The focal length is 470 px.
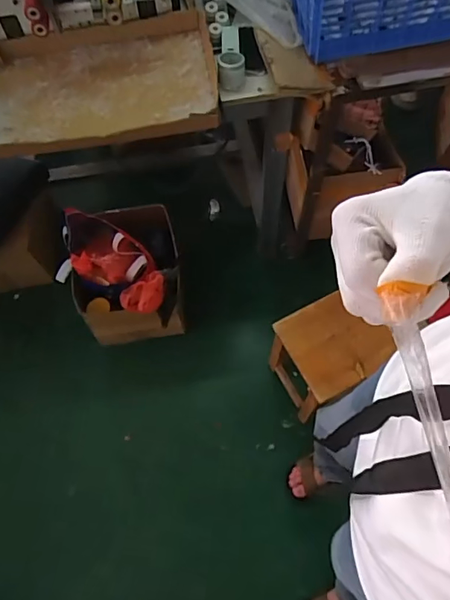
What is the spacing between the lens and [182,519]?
4.081 feet

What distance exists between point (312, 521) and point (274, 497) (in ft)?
0.34

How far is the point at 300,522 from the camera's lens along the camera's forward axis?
48.18 inches

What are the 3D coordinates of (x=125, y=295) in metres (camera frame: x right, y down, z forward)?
(-0.242, -0.012, 1.129)

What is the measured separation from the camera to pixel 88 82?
919 millimetres

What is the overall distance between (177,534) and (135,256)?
70.8cm

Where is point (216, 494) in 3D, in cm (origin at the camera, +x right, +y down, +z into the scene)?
(-2.4, 50.5, 127.1)

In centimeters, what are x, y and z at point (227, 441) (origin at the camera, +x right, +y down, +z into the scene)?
(0.6, 38.1, 131.5)

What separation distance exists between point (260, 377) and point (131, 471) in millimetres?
430

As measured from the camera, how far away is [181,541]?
1.22 m

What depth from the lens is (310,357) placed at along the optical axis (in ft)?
3.42

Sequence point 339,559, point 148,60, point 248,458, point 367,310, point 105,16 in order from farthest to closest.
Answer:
point 248,458, point 148,60, point 105,16, point 339,559, point 367,310

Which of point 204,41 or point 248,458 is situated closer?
point 204,41

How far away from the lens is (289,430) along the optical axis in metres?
1.30

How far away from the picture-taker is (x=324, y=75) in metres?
0.93

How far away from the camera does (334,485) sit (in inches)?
48.11

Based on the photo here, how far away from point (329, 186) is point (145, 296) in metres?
0.53

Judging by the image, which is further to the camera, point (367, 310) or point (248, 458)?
point (248, 458)

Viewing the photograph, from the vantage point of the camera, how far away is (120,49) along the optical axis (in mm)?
945

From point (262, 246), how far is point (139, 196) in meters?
0.45

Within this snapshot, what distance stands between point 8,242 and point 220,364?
0.70 meters

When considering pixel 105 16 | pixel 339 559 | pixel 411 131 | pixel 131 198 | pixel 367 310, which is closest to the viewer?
pixel 367 310

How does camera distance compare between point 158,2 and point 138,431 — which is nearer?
point 158,2
